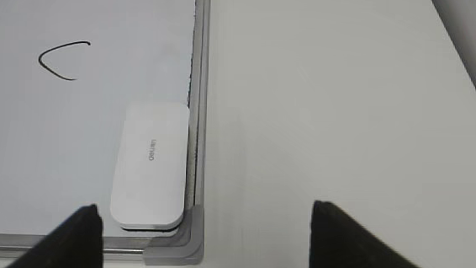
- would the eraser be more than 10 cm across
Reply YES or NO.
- NO.
